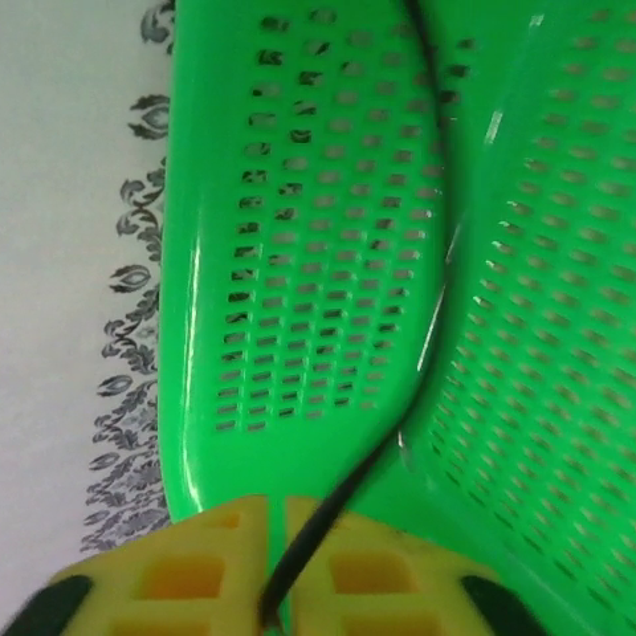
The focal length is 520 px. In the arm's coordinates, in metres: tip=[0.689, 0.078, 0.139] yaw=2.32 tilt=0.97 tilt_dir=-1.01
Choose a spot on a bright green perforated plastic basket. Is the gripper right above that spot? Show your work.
Bright green perforated plastic basket: pixel (546, 463)
Where the gripper would land: (578, 378)
Error right in the image ≈ -0.005 m
Error up in the image ≈ -0.031 m
Image right, in the arm's axes = (cos(yaw), sin(yaw)) = (cos(2.32), sin(2.32)) = (-0.681, 0.732)
Image up, in the arm's axes = (-sin(yaw), cos(yaw)) = (-0.732, -0.681)
Move = error right · image right + error up · image up = -0.005 · (-0.681, 0.732) + (-0.031) · (-0.732, -0.681) = (0.026, 0.017) m
Goal = tip + move = (0.689, 0.078) + (0.026, 0.017) = (0.715, 0.095) m
Length of the move = √(0.026² + 0.017²) = 0.031 m
Lined up (within 0.02 m)? 0.031 ≥ 0.02, so no
